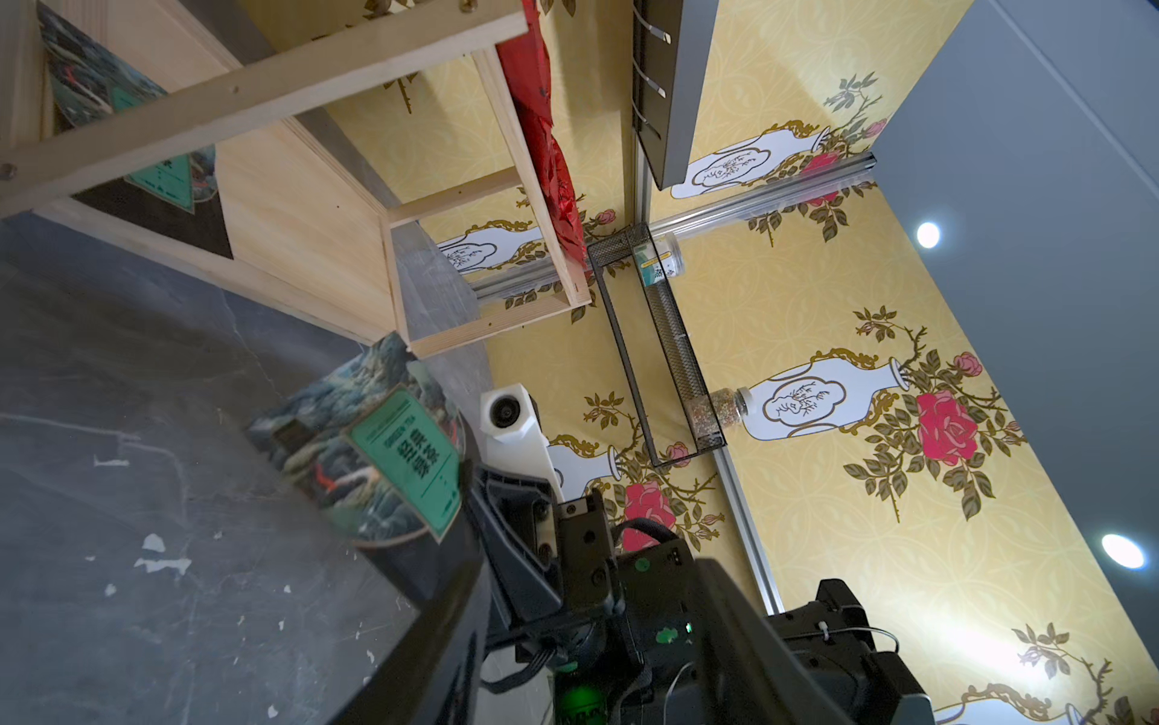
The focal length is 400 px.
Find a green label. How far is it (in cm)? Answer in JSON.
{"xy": [396, 436], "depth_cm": 14.9}
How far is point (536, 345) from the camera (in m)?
0.91
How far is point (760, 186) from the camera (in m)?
0.92
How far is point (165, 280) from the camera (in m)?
0.23
